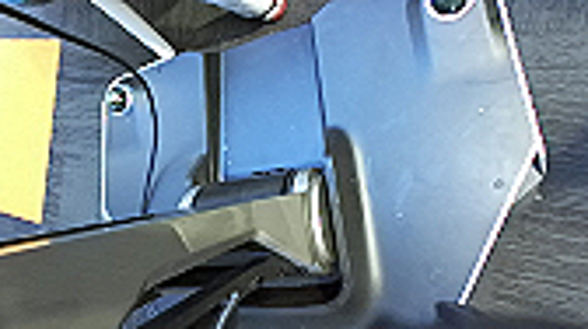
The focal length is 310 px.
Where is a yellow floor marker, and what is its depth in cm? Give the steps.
Location: (29, 54)
Edge pixels: (29, 40), (29, 218)
Size in pixels = 218 - 40 = 178 px
Actual size ≈ 60.5 cm
Depth = focal length · actual size / size in pixels = 310 · 60.5 / 178 = 105.4 cm
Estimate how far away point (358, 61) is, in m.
0.420
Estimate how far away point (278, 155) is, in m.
0.471
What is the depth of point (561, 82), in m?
0.548
